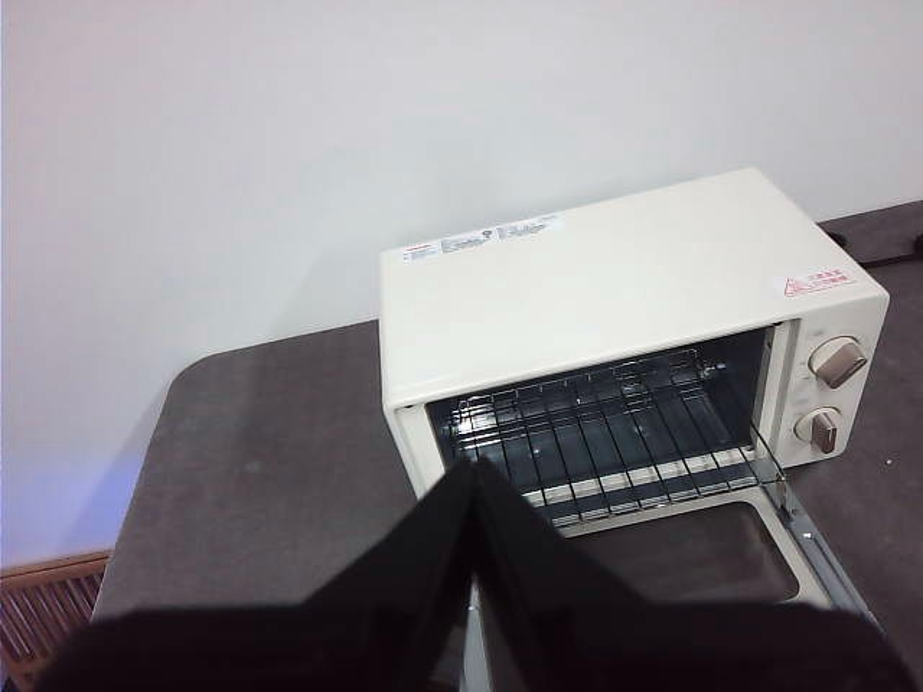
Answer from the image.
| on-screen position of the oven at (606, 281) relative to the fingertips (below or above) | Above. |
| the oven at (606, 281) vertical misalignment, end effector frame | Down: 61 mm. |
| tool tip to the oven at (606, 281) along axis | 396 mm. |
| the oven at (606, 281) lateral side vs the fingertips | Right. |
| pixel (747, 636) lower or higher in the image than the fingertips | Lower. |
